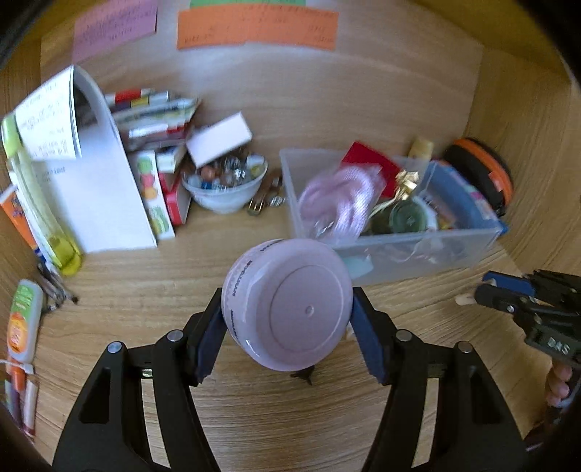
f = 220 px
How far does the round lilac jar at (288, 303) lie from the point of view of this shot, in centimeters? 8.4 centimeters.
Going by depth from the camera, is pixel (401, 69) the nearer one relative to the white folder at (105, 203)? No.
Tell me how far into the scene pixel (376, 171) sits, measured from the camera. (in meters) 0.167 meters.
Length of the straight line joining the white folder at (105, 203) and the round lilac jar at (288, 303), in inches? 8.9 inches.
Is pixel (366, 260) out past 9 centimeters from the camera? Yes.
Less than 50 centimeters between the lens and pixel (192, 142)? Yes.
